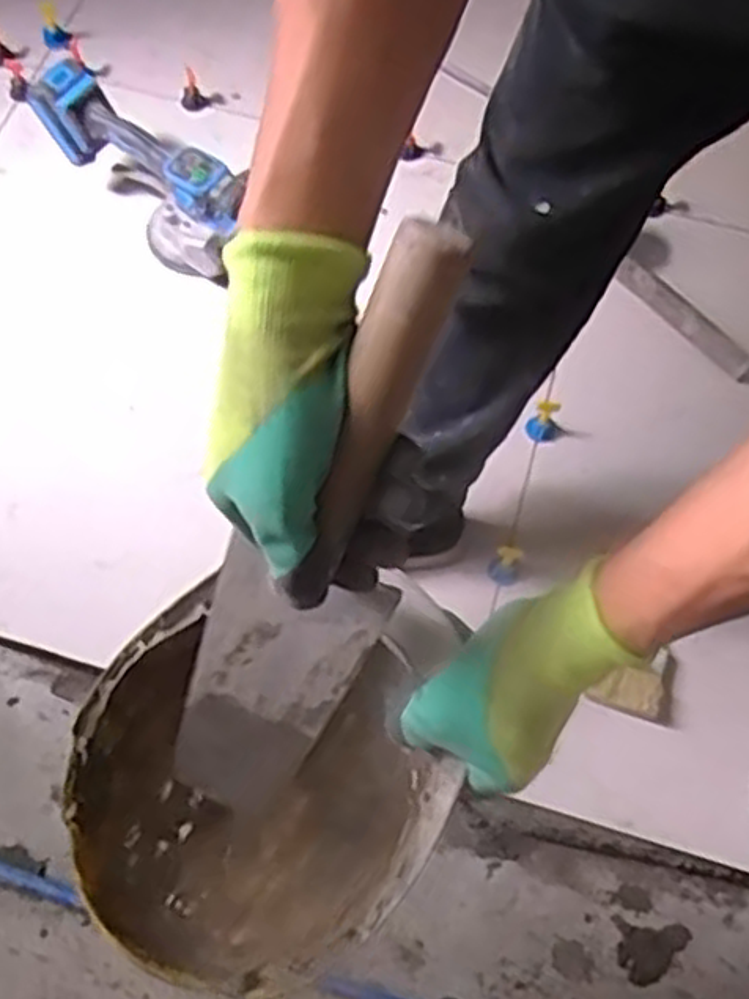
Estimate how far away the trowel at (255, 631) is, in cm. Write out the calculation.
Edges: (469, 244), (178, 781)
Real size ≈ 30.1 cm
Size in the image = sqrt((469 - 178)^2 + (781 - 244)^2) = 611 px
Focal length ≈ 980 px
Depth = focal length * real size / size in the image = 980 * 30.1 / 611 = 48.3 cm
